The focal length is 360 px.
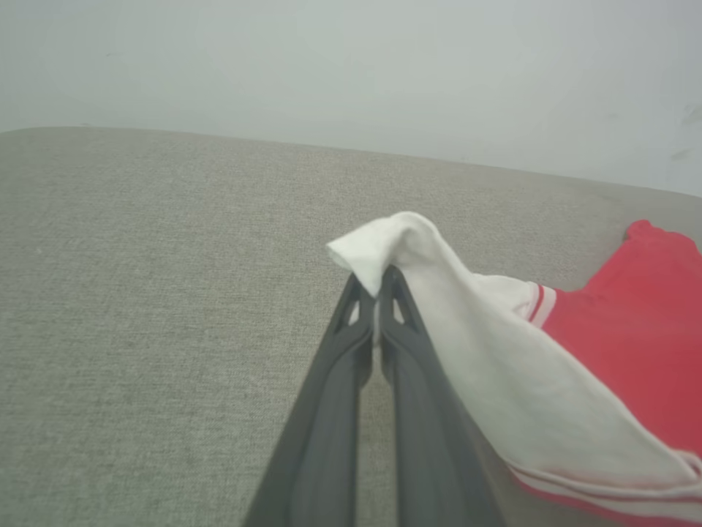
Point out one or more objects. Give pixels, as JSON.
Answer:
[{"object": "sleeve", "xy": [499, 352]}]

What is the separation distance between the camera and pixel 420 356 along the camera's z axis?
7.2cm

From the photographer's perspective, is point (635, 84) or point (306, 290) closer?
point (306, 290)

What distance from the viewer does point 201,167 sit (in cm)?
35.4

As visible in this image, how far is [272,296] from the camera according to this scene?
0.749 ft

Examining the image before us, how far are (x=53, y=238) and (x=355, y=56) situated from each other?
0.467 m

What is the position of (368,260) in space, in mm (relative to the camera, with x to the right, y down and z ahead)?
(4, -1, 90)

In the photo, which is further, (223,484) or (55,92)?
(55,92)

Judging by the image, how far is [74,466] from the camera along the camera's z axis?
15.6 cm

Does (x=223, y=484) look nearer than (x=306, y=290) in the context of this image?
Yes

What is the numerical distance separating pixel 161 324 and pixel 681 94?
0.902 m

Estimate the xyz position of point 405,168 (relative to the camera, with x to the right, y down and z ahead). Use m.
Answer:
(0.063, -0.112, 0.413)

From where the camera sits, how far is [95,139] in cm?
39.4

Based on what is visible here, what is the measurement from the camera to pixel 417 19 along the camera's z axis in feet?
1.684

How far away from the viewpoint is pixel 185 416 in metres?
0.174

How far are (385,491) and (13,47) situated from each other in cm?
73.5

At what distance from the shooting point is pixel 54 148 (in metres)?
0.367

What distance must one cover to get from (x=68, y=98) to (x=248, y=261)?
0.538 m
